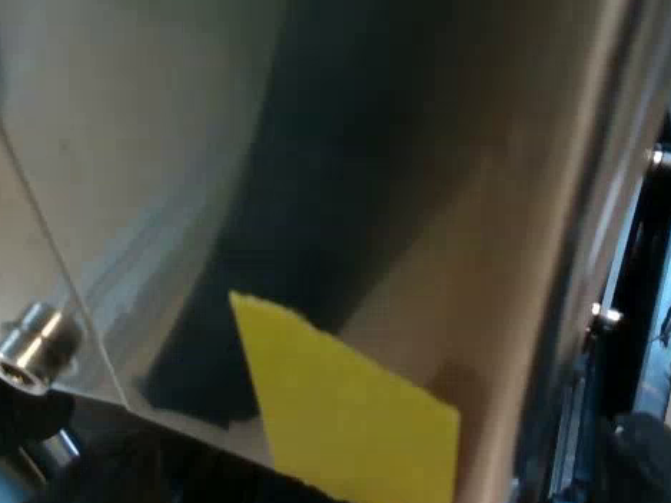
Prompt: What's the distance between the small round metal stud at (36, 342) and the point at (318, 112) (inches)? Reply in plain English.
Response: approx 2.0 in

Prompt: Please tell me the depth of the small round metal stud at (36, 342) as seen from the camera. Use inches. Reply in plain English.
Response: Approximately 3.9 in.

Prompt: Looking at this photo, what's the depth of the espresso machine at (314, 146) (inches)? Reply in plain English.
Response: About 2.7 in from the camera.

